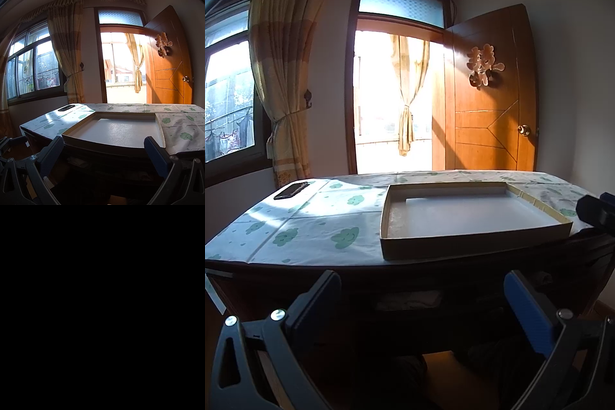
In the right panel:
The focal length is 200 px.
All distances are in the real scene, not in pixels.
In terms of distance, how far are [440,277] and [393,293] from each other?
6.5cm

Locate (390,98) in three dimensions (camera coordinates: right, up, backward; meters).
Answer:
(-0.314, 1.639, -2.714)

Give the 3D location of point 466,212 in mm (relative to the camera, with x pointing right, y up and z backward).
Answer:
(105, -14, -357)

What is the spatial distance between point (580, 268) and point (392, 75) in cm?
315.8

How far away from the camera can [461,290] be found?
0.802 feet

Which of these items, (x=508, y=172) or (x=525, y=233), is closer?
(x=525, y=233)

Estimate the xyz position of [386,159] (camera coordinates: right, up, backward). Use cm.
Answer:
(-35.6, 70.5, -297.4)

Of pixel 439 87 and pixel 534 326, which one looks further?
pixel 439 87

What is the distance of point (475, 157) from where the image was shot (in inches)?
50.22

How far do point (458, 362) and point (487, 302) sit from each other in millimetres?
690

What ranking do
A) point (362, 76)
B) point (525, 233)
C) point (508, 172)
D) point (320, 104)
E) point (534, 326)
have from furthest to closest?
point (362, 76) → point (320, 104) → point (508, 172) → point (525, 233) → point (534, 326)

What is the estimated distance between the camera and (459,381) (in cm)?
54.5

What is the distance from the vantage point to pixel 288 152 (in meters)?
0.913

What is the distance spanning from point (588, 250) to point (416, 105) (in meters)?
3.156

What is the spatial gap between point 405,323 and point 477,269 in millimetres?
123

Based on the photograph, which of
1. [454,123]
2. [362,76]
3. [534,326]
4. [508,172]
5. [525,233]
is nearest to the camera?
[534,326]

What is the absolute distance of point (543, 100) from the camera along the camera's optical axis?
0.816 meters

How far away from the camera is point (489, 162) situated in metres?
1.185

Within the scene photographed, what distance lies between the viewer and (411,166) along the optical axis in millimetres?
3166

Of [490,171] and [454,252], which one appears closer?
[454,252]

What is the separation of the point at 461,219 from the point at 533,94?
95.5cm

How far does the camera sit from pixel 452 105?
4.347 feet

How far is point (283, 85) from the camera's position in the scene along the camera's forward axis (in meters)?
0.778
